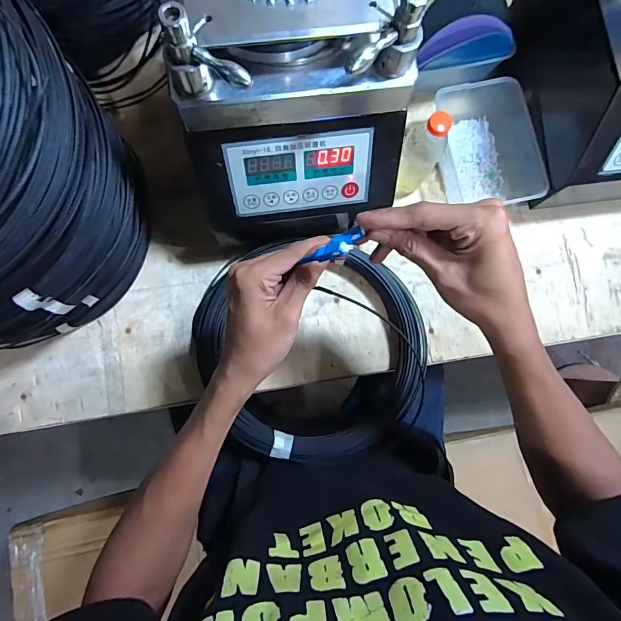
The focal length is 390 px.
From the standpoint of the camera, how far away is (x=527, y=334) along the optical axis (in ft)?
0.978

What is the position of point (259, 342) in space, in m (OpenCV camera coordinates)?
(-0.041, 0.025, 0.310)

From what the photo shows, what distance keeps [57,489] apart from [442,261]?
1494 mm

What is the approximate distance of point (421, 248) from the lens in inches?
11.29

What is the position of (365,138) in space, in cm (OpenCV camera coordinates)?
(5.6, -17.5, 39.8)

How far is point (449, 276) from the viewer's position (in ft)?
0.931

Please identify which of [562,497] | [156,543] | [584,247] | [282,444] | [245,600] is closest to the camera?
[245,600]

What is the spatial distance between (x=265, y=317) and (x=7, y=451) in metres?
1.343

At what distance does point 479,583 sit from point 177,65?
42.8cm

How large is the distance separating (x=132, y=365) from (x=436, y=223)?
1.432 ft

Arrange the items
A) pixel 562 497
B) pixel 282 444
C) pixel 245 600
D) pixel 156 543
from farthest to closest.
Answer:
pixel 282 444
pixel 562 497
pixel 156 543
pixel 245 600

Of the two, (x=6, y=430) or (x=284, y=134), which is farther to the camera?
(x=6, y=430)

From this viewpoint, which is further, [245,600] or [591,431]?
[591,431]

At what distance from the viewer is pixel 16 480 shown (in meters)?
1.219

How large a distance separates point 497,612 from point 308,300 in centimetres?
39.2

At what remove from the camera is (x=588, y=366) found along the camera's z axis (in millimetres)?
1353

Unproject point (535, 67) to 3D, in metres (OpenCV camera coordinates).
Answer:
(0.305, -0.329, 0.530)

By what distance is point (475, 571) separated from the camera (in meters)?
0.270

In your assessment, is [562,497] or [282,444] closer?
[562,497]

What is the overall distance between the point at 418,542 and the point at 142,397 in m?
0.389

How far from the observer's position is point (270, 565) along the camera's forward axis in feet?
1.007

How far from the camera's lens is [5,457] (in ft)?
3.935

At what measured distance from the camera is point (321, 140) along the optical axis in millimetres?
392
